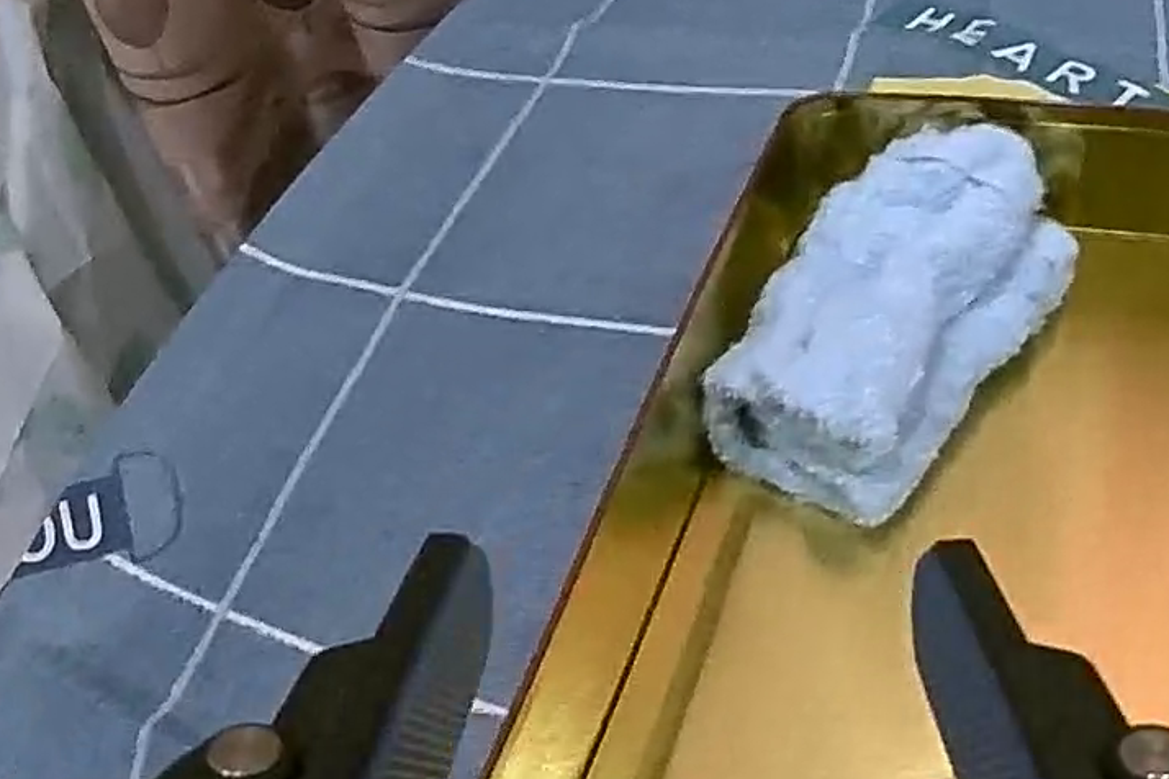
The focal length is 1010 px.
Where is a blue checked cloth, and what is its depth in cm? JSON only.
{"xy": [437, 334], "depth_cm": 31.8}
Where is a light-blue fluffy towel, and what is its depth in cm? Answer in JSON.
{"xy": [929, 269], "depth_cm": 24.9}
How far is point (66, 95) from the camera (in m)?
0.600
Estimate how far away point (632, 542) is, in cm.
21.5
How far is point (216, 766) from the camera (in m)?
0.071
